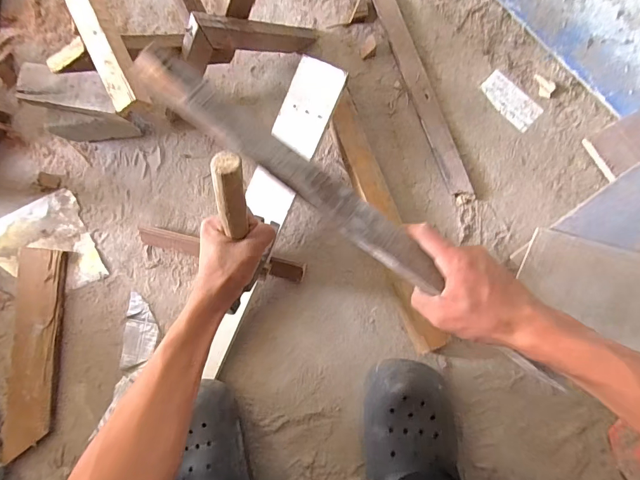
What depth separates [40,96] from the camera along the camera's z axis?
0.51m

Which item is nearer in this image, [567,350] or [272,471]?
[567,350]

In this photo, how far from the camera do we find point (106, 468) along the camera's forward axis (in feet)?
0.90

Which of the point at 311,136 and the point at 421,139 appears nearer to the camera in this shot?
the point at 311,136

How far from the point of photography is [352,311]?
1.751ft

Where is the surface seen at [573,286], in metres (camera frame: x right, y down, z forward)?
(0.313, 0.059, 0.455)

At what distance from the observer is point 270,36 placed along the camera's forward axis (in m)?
0.51

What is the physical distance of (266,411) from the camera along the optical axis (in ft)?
1.76

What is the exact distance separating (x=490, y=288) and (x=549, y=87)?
0.37 m

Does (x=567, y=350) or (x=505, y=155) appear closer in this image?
(x=567, y=350)

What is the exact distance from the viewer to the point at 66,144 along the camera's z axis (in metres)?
0.61

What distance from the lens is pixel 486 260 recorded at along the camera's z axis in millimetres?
313

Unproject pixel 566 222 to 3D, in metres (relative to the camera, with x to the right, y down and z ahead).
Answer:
(0.311, -0.021, 0.470)

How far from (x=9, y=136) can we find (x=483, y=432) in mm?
917

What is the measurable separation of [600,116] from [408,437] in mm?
498

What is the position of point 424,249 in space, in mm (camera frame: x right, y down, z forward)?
(96, 10, 334)

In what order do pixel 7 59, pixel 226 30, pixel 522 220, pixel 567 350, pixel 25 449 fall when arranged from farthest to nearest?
pixel 7 59
pixel 25 449
pixel 522 220
pixel 226 30
pixel 567 350

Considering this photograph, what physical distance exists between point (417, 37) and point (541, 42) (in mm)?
167

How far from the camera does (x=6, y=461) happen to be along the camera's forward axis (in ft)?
1.86

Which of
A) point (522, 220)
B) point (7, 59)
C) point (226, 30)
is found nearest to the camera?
point (226, 30)

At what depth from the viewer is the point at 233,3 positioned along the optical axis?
45.0 centimetres

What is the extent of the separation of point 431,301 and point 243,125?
0.24m

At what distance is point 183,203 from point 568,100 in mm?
583
